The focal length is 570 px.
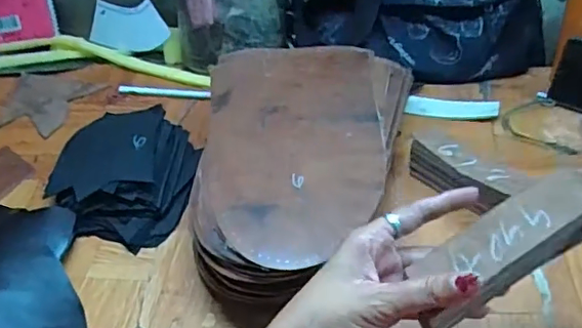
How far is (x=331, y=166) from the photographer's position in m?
0.489

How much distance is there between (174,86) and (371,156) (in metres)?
0.328

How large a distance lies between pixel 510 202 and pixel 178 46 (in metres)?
0.514

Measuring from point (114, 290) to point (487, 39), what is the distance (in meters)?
0.503

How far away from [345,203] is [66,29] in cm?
61.6

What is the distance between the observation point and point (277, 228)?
434 mm

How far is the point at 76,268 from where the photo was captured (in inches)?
19.71

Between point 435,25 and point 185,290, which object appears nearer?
point 185,290

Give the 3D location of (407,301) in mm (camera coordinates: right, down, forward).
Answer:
(68, 81, 334)

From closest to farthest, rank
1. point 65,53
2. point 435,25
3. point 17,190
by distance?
1. point 17,190
2. point 435,25
3. point 65,53

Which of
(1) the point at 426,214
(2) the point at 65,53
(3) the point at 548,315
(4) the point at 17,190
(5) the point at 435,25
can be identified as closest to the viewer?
(1) the point at 426,214

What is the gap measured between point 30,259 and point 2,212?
91 millimetres

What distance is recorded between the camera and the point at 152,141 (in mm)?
581

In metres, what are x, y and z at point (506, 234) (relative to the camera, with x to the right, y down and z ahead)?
(0.132, 0.043, 0.350)

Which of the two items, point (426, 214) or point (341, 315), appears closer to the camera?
point (341, 315)

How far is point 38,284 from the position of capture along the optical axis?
1.560 ft

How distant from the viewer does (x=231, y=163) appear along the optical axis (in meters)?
0.495

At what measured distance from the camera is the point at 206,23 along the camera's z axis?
0.694 m

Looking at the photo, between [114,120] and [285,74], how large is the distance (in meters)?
0.193

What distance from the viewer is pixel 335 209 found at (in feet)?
1.471

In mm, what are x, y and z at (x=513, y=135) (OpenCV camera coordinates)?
(241, -30, 616)

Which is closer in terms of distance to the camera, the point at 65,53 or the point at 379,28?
the point at 379,28

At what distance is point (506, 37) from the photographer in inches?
27.16
